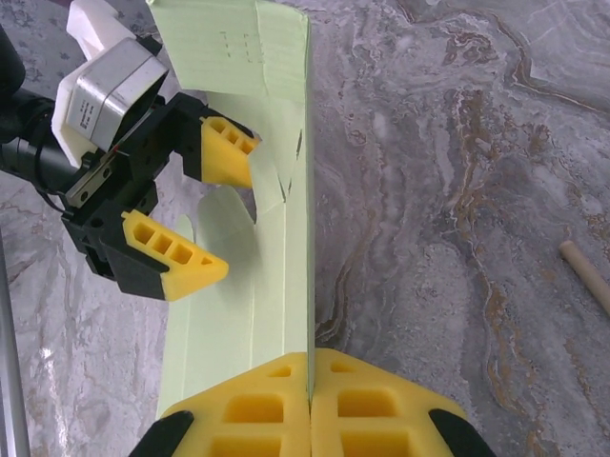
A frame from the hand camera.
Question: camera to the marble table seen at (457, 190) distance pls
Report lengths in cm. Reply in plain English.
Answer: It's 31.4 cm away.

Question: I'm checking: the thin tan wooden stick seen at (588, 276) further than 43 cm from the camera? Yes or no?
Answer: No

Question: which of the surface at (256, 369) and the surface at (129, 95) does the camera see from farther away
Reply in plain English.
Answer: My answer is the surface at (129, 95).

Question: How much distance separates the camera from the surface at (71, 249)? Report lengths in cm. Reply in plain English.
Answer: Approximately 43.5 cm.

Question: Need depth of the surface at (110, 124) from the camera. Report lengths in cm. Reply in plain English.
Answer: Estimated at 18.1 cm.

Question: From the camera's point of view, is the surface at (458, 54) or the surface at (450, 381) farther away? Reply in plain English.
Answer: The surface at (458, 54), it's more distant.

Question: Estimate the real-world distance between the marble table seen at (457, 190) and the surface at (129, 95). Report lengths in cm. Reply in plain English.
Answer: They're about 25.6 cm apart.

